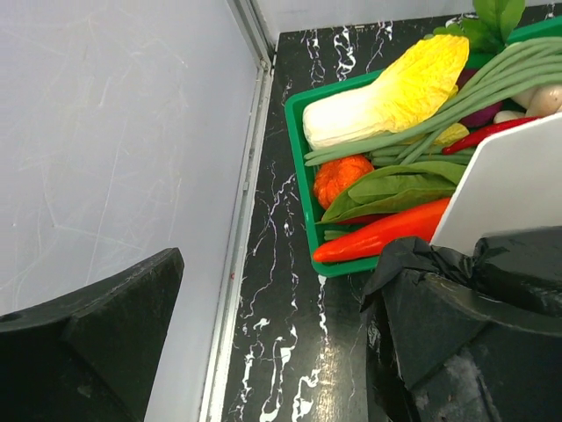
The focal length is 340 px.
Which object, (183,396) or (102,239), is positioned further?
(183,396)

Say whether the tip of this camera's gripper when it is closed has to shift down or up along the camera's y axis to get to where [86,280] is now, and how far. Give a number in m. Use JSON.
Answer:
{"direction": "down", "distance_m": 0.035}

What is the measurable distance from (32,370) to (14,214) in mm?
211

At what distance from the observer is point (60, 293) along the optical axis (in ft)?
0.847

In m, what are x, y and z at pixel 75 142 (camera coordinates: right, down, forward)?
(-0.161, -0.056, 0.265)

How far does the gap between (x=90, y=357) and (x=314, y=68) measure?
543 millimetres

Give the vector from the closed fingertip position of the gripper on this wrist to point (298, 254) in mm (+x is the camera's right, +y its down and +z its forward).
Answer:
(23, 35, 310)

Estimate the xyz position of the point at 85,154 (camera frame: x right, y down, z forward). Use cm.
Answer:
(-15.9, -4.8, 27.4)

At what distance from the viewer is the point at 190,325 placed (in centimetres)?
43.9

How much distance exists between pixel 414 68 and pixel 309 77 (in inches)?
7.84

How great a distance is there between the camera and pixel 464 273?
0.133 m

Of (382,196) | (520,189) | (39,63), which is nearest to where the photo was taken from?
(520,189)

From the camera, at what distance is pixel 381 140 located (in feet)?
1.296

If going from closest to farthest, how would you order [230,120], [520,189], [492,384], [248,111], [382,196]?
[492,384] → [520,189] → [382,196] → [230,120] → [248,111]

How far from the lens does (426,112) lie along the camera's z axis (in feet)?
1.230

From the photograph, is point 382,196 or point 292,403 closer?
point 382,196

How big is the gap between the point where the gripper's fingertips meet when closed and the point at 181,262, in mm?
43

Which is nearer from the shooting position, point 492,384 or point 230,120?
point 492,384

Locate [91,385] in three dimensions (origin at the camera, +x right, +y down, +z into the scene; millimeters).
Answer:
(-45, 41, 80)

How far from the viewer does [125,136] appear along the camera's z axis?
0.314 metres

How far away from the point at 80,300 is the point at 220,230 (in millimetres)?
421

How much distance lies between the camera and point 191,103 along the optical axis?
1.364 ft

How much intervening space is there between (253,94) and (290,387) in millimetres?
457

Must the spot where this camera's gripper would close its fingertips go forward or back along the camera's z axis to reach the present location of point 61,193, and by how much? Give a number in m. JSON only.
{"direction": "forward", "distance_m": 0.105}

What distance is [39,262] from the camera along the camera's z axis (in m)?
0.242

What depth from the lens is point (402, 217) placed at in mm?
362

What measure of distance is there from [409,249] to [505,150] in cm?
6.7
